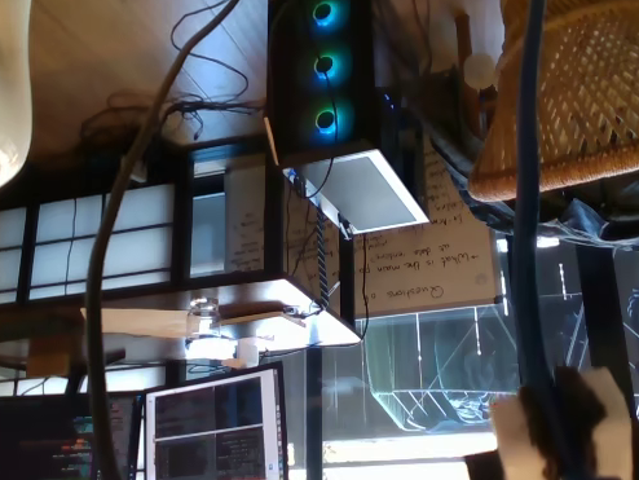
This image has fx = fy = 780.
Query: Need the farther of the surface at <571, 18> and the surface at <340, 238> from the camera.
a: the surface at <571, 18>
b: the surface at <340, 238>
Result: b
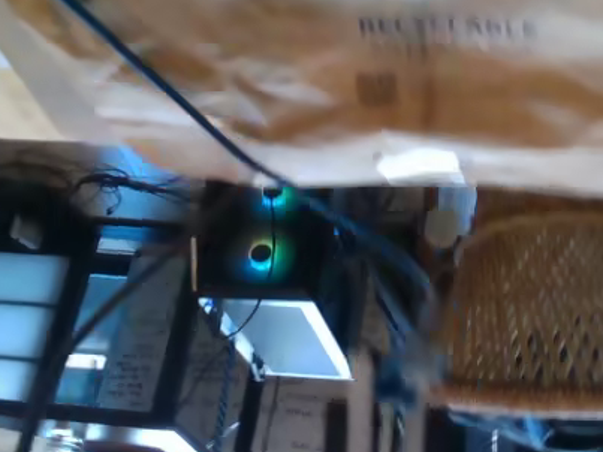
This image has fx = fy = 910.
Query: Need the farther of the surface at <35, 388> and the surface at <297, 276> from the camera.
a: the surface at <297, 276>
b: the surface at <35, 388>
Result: b
